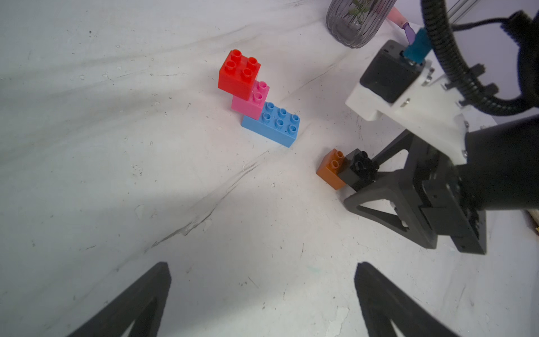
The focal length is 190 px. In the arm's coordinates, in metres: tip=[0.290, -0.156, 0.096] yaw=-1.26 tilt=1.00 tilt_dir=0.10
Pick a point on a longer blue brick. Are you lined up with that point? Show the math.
Longer blue brick: at (278, 124)
Going straight down, the gripper lands at: (237, 275)
Gap right in the picture ≈ 0.031 m
Gap up in the picture ≈ 0.136 m
Picture right, in the arm's axes = (cos(yaw), sin(yaw)) = (cos(-1.26), sin(-1.26)) = (0.306, -0.952)
Picture up, in the arm's axes = (-sin(yaw), cos(yaw)) = (0.952, 0.306)
Move = gap right * picture right + gap up * picture up = 0.031 * (0.306, -0.952) + 0.136 * (0.952, 0.306) = (0.139, 0.012) m
Target = tip + move = (0.290, -0.156) + (0.139, 0.012) = (0.429, -0.144) m
Distance to move = sqrt(0.139^2 + 0.012^2) = 0.140 m
Lined up (within 0.02 m)? 0.140 >= 0.02, so no
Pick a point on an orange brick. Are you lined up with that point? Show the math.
Orange brick: at (332, 162)
Going straight down, the gripper lands at: (237, 275)
Gap right in the picture ≈ 0.095 m
Gap up in the picture ≈ 0.104 m
Picture right, in the arm's axes = (cos(yaw), sin(yaw)) = (cos(-1.26), sin(-1.26)) = (0.306, -0.952)
Picture up, in the arm's axes = (-sin(yaw), cos(yaw)) = (0.952, 0.306)
Move = gap right * picture right + gap up * picture up = 0.095 * (0.306, -0.952) + 0.104 * (0.952, 0.306) = (0.128, -0.059) m
Target = tip + move = (0.290, -0.156) + (0.128, -0.059) = (0.418, -0.215) m
Distance to move = sqrt(0.128^2 + (-0.059)^2) = 0.141 m
Lined up (within 0.02 m)? 0.141 >= 0.02, so no
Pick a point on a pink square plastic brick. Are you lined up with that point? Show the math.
Pink square plastic brick: at (249, 108)
Going straight down, the gripper lands at: (237, 275)
Gap right in the picture ≈ -0.003 m
Gap up in the picture ≈ 0.141 m
Picture right, in the arm's axes = (cos(yaw), sin(yaw)) = (cos(-1.26), sin(-1.26)) = (0.306, -0.952)
Picture up, in the arm's axes = (-sin(yaw), cos(yaw)) = (0.952, 0.306)
Move = gap right * picture right + gap up * picture up = -0.003 * (0.306, -0.952) + 0.141 * (0.952, 0.306) = (0.133, 0.046) m
Target = tip + move = (0.290, -0.156) + (0.133, 0.046) = (0.423, -0.110) m
Distance to move = sqrt(0.133^2 + 0.046^2) = 0.141 m
Lined up (within 0.02 m)? 0.141 >= 0.02, so no
